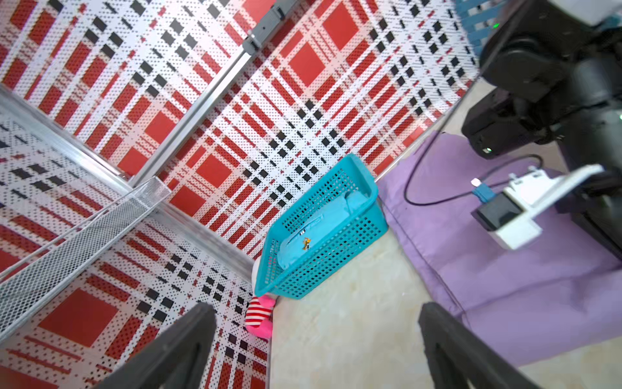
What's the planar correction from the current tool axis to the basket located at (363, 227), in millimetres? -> Right: 102 millimeters and down: 172 millimeters
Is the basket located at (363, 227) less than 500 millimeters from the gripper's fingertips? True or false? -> True
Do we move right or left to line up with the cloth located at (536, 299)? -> Right
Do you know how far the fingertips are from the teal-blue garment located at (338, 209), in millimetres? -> 409 millimeters
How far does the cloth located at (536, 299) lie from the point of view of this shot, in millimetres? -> 235 millimeters
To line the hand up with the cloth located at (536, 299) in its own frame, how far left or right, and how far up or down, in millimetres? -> Right: 241 millimeters and down: 115 millimeters
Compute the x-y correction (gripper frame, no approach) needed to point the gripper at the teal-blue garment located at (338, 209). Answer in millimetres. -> Right: 56 millimeters and down: 172 millimeters
